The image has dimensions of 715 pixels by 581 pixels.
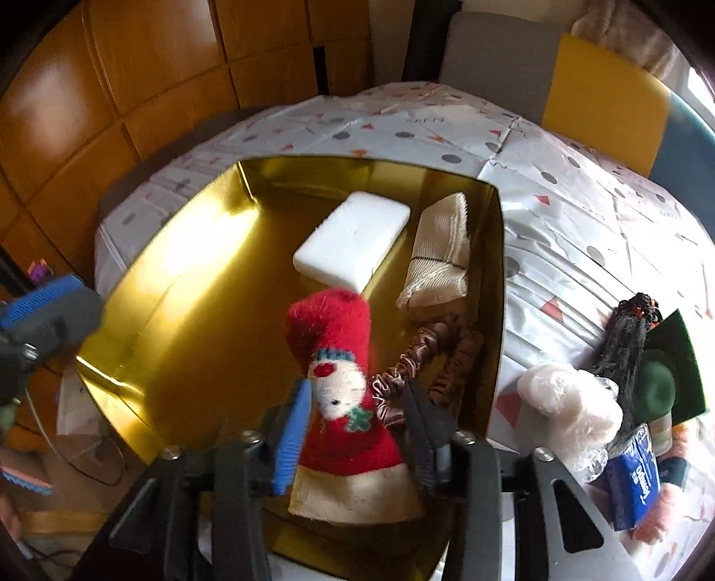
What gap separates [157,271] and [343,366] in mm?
206

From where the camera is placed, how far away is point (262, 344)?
184 mm

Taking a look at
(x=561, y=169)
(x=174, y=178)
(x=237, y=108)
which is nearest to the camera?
(x=561, y=169)

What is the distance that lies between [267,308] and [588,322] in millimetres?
272

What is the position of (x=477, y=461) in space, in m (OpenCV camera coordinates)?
(0.034, 0.042, 0.063)

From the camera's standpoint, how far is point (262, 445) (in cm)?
7.3

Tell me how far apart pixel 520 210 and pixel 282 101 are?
0.993 metres

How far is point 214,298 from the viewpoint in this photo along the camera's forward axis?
21.1 cm

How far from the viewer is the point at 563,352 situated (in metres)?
0.164

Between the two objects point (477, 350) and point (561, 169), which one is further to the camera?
point (561, 169)

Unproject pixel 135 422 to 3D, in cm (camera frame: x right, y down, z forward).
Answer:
(-17.7, 8.9, 15.4)

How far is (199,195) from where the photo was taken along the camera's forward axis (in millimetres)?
226

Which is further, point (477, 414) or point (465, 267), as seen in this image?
point (465, 267)

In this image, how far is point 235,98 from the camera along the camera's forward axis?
65.4cm

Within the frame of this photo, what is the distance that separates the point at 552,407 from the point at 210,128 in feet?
2.857

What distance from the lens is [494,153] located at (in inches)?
12.80

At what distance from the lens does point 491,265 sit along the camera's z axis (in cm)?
16.0
